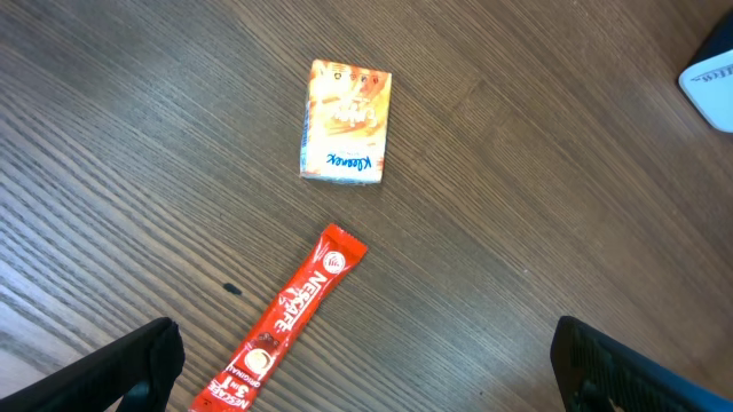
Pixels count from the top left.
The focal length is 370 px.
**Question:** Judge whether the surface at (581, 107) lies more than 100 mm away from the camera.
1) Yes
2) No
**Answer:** 1)

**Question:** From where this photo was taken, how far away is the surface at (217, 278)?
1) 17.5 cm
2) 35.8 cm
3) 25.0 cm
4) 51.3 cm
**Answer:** 3)

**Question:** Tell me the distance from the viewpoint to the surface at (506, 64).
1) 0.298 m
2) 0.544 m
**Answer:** 1)

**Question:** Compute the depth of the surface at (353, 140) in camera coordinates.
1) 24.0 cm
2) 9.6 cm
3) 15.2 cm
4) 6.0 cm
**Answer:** 1)

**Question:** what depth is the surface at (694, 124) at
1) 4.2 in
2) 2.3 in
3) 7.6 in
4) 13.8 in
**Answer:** 4)

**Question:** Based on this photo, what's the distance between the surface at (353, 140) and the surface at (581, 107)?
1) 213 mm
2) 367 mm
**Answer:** 1)

